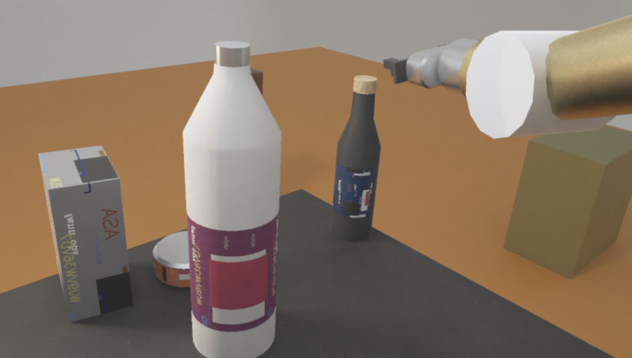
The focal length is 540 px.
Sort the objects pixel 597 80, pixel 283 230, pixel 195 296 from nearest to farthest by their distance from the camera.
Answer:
pixel 597 80 → pixel 195 296 → pixel 283 230

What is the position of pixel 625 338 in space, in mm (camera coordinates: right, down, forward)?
(1178, 608, 2052)

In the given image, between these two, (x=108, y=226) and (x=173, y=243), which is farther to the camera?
(x=173, y=243)

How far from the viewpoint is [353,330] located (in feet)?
1.97

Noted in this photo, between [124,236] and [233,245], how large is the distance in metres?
0.16

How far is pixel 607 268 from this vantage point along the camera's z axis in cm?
249.7

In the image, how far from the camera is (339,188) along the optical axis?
2.456 feet

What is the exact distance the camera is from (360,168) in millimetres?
724

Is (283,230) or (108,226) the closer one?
(108,226)

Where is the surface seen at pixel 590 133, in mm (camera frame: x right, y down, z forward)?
(1268, -208, 2490)

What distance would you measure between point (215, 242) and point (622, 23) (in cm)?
35.7

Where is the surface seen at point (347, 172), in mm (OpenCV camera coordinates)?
(43, -9, 730)

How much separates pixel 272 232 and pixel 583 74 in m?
0.29

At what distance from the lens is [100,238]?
565mm

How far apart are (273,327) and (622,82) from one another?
1.309 ft

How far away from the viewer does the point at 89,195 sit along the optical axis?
1.775ft

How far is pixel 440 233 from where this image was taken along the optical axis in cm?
270.2

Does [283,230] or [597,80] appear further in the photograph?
[283,230]

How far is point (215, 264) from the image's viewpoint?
49.8 centimetres

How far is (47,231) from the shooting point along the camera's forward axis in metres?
2.50

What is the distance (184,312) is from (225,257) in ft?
0.52

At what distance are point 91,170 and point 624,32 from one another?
0.49 m

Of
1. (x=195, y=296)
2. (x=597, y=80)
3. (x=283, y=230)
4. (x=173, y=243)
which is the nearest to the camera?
(x=597, y=80)
